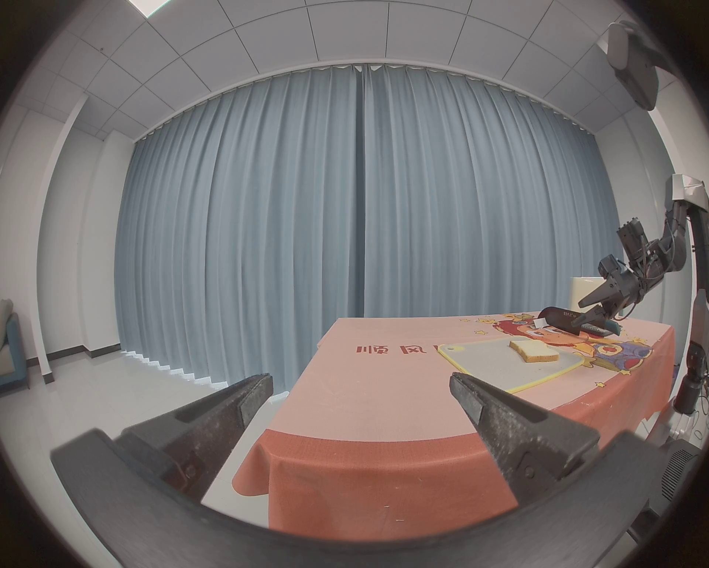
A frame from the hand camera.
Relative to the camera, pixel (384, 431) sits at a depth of 0.159 m.
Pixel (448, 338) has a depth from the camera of 0.438 m.
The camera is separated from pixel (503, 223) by 1.121 m.
